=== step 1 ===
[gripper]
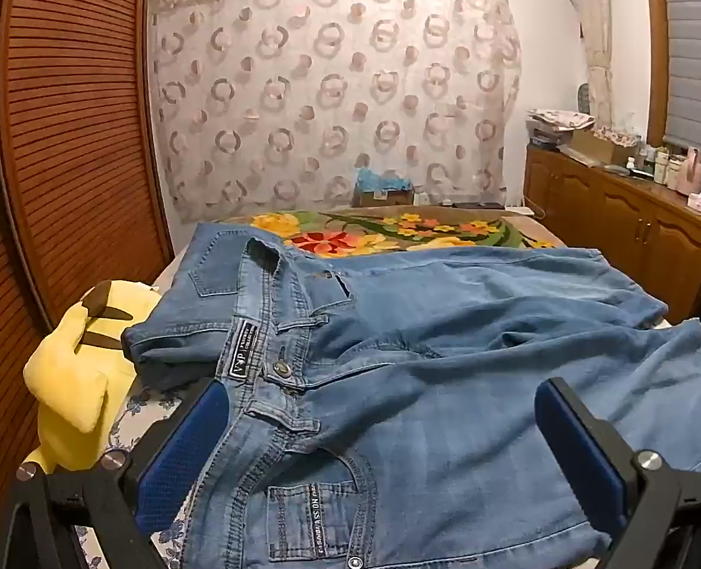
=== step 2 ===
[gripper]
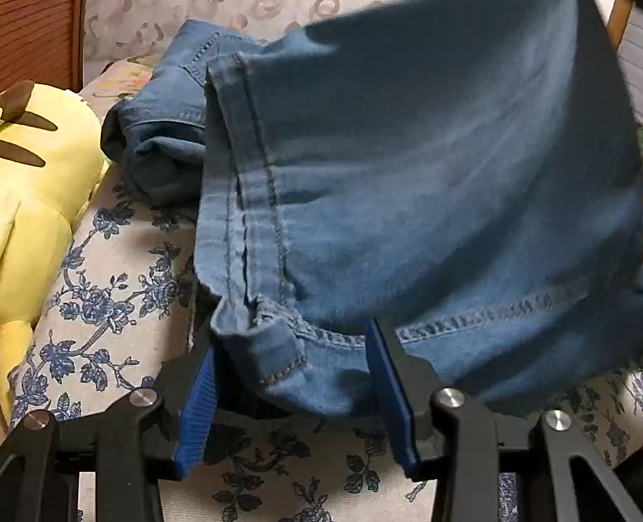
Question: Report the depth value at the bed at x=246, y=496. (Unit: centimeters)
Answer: I'd estimate 12 centimetres.

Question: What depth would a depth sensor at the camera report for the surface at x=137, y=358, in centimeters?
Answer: Depth: 15 centimetres.

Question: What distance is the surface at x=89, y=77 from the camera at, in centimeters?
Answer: 171 centimetres from the camera.

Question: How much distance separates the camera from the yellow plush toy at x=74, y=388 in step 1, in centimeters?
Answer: 41 centimetres, roughly.

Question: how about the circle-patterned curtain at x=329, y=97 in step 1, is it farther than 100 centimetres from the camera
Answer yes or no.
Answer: Yes

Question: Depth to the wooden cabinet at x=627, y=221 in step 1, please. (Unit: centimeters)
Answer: It's 137 centimetres away.

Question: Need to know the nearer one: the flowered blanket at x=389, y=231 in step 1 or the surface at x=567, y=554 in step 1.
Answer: The surface at x=567, y=554 in step 1 is closer.

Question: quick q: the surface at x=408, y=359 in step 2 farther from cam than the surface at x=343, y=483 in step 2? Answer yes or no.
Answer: No

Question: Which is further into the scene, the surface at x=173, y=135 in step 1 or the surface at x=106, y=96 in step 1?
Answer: My answer is the surface at x=173, y=135 in step 1.

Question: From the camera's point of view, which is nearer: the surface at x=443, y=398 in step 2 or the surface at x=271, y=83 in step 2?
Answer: The surface at x=443, y=398 in step 2 is nearer.

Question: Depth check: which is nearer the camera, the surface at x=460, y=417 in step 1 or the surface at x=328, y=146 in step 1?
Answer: Closer: the surface at x=460, y=417 in step 1

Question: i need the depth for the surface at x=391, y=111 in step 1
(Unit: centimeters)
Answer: About 205 centimetres.

